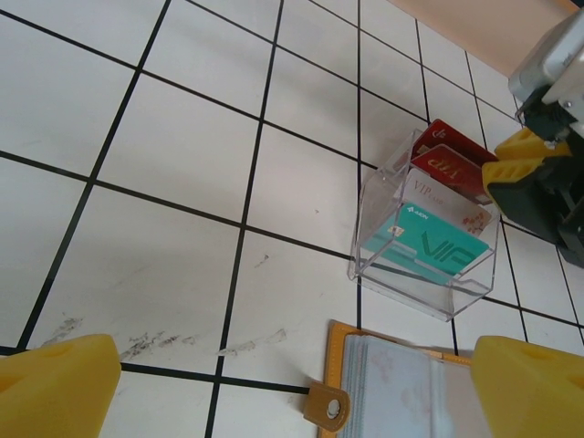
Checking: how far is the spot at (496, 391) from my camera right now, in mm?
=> Around 84 mm.
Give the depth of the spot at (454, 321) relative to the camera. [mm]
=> Close to 313 mm.
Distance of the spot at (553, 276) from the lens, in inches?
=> Roughly 16.3 in from the viewpoint.
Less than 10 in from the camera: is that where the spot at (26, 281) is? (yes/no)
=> Yes
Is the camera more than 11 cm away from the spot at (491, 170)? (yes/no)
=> Yes
